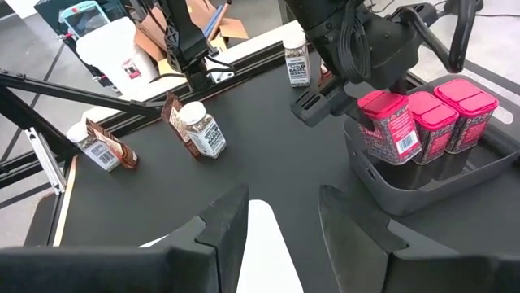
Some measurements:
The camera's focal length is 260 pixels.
Which side, left or right, should the arm veer to avoid clipping the pink box located at (472, 102)?
=> left
Is the pink box located at (472, 102) lost if only the left half of the frame is kept?
=> yes
